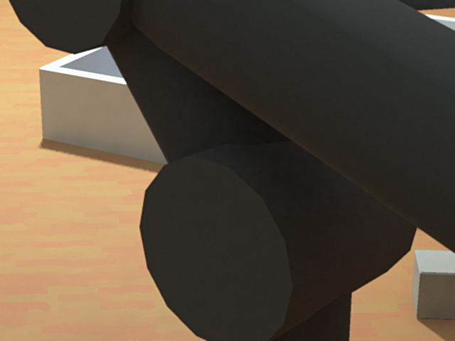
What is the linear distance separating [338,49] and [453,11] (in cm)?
124.4

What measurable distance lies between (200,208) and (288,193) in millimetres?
50

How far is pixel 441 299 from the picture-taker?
86.9 centimetres

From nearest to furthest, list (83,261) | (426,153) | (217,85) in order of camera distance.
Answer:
(426,153) < (217,85) < (83,261)

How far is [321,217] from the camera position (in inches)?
24.01

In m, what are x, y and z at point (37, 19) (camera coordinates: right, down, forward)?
(-0.107, -0.085, 0.668)

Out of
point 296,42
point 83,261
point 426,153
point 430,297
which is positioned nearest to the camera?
point 426,153

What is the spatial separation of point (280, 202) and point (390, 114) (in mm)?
116

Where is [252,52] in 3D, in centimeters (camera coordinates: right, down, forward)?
(1.1, -5.5, 55.5)

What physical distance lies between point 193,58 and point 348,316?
181mm

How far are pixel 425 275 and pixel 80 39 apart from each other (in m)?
0.34

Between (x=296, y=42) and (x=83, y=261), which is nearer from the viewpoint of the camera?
(x=296, y=42)

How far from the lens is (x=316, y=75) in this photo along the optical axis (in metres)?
0.53

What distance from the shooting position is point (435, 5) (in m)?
1.18

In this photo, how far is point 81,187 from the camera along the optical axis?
110.2 cm

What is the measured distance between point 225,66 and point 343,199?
0.341 ft

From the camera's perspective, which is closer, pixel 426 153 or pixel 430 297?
pixel 426 153

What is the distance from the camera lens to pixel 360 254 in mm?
637

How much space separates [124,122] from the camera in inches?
45.82

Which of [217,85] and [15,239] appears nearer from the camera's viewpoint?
[217,85]

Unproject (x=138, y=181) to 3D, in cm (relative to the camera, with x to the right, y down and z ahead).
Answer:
(-8.4, 1.0, 111.6)

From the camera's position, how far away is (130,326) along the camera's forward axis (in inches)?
33.96

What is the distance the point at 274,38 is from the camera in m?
0.54
